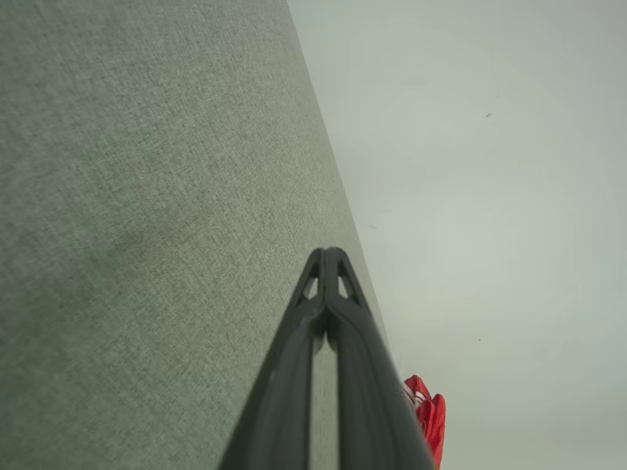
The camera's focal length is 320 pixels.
How far into the scene is point column 468, row 136, counting from the camera? A rough figure will do. Use a full sentence. Seen from the camera, point column 468, row 136 lies at a depth of 412 millimeters.
Estimate, in the real 3D scene, the distance from point column 486, row 118 to point column 468, row 136. A rough figure will do. Use a full sentence. The vector from point column 486, row 118 to point column 468, row 136 has a length of 29 millimeters.
Give me the depth of point column 583, row 217. A rough figure will do. Use a full sentence. The distance between the lens and point column 583, row 217 is 416 millimeters.
How far does the camera sit from point column 560, row 102? A rough figure will do. Use a full sentence. The scene depth at point column 560, row 102 is 374 millimeters.
How far away from the viewer does point column 486, row 118 sit? A rough figure will do. Use a full sentence. Measured from the camera, point column 486, row 118 is 401 millimeters away.
Depth estimate for point column 539, row 63, please. A rough figure will do. Use a full sentence. Point column 539, row 63 appears at a camera distance of 369 millimeters.
